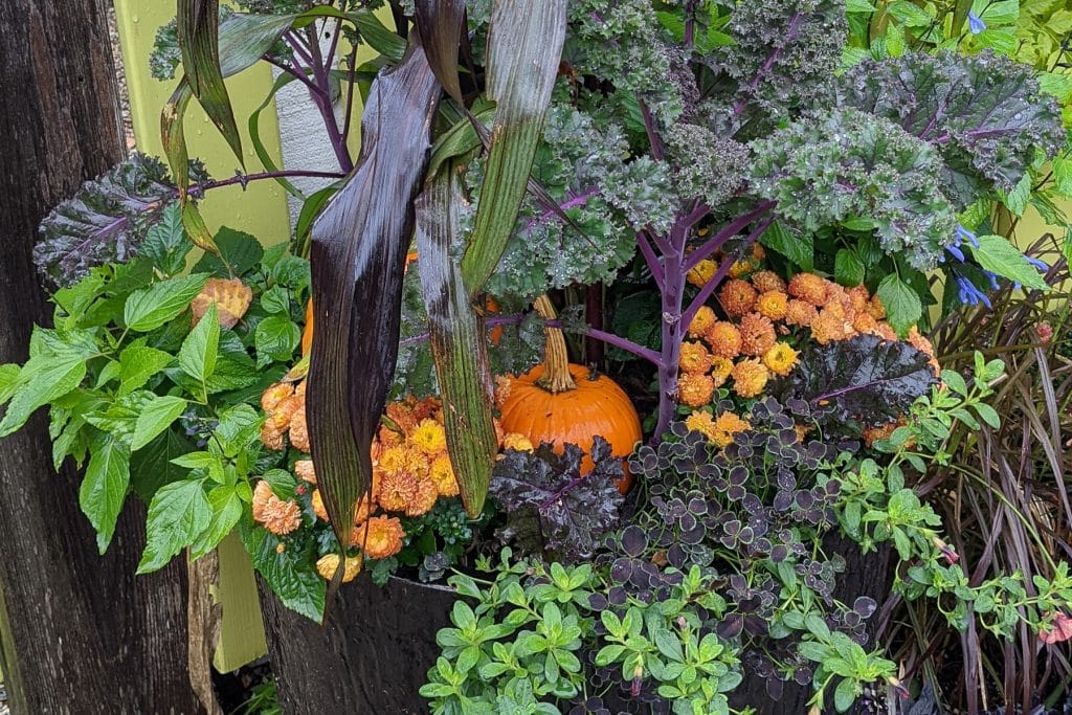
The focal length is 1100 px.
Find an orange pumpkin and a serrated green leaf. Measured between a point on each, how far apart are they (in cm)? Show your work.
Orange pumpkin: pixel (571, 403), depth ~ 122.3 cm
Serrated green leaf: pixel (105, 486), depth ~ 115.9 cm
Difference in the image plane ~ 49.9 cm
Depth difference = 122.3 - 115.9 = 6.4 cm
Straight-line distance = sqrt(difference in the image plane**2 + depth difference**2) = sqrt(49.9**2 + 6.4**2) = 50.3 cm
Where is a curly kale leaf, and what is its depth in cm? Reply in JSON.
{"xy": [858, 180], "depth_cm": 93.3}
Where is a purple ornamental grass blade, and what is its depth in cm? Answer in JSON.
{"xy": [366, 286], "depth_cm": 90.0}
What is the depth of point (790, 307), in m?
1.253
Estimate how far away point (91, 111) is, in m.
1.376
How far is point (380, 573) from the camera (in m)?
1.072
